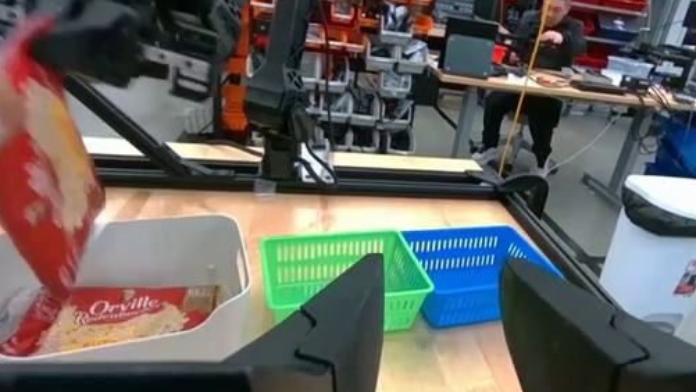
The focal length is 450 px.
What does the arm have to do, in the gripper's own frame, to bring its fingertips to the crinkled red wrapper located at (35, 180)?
left: 0.229 m, down: 0.030 m and forward: 0.156 m

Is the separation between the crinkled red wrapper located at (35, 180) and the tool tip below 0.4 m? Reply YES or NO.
YES

